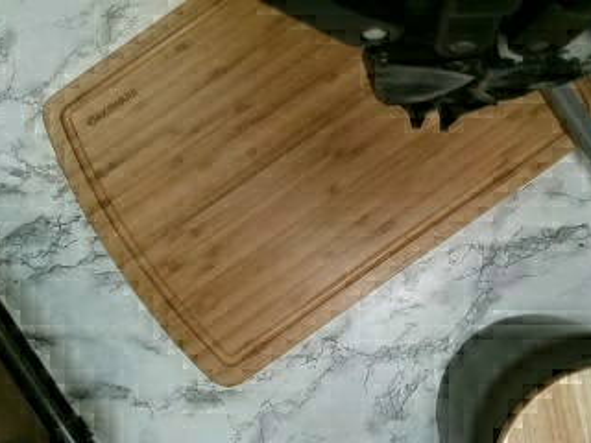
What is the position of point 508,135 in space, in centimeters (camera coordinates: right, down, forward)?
(17.7, -7.1, 46.2)

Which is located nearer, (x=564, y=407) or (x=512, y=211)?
(x=564, y=407)

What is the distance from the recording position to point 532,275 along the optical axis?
0.471 metres

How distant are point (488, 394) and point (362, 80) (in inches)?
10.55

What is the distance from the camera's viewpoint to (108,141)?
49.9cm

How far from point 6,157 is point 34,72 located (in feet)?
0.258

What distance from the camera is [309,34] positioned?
0.485 m

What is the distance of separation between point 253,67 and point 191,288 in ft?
0.640

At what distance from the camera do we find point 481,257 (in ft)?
1.562

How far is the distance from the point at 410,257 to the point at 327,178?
0.314ft

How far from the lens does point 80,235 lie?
0.504 m

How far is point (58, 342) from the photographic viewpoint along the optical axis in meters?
0.502

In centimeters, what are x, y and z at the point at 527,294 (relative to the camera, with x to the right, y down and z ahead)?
(19.5, 6.1, 47.0)

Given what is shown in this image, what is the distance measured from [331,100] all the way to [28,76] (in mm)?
269

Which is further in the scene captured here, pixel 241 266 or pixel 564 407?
pixel 241 266

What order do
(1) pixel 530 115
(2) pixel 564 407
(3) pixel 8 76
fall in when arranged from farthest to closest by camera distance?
(3) pixel 8 76
(1) pixel 530 115
(2) pixel 564 407

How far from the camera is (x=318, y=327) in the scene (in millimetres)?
477

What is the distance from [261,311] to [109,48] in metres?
0.264

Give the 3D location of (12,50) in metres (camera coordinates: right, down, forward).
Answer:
(-0.251, -0.152, 0.523)

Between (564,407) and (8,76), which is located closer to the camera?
(564,407)

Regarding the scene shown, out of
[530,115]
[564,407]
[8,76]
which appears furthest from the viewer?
[8,76]

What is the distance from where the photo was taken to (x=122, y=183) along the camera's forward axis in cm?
49.6

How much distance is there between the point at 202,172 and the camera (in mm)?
489
